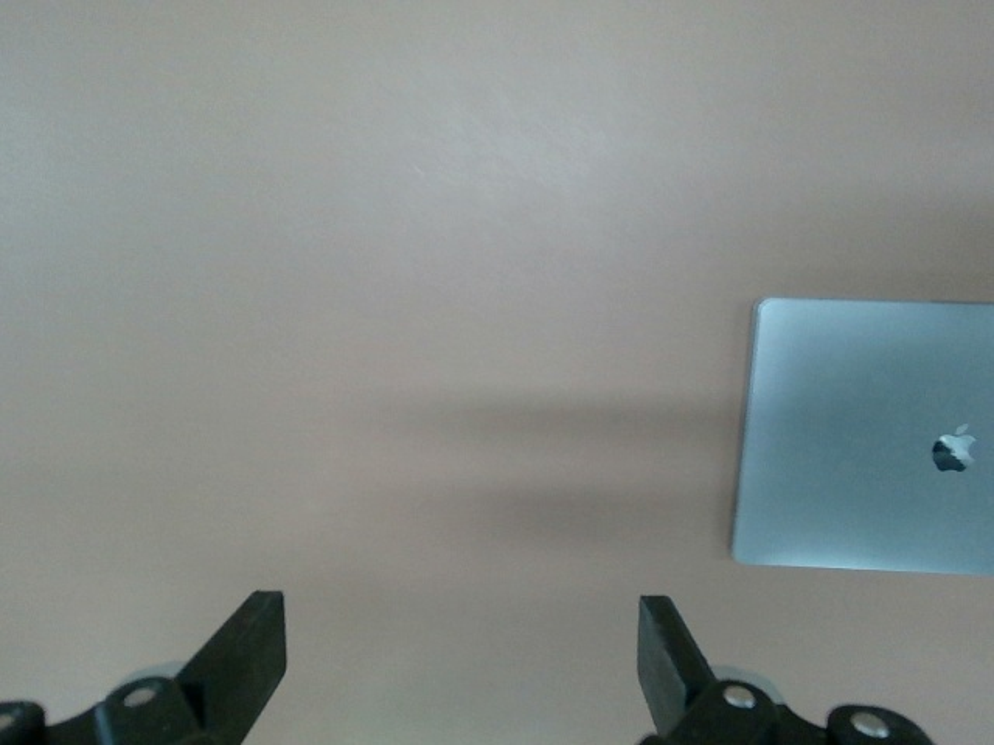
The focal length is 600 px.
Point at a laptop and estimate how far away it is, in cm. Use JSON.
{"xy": [867, 464], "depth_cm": 45.2}
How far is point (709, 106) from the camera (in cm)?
41.7
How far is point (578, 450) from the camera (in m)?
0.470
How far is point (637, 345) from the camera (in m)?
0.452
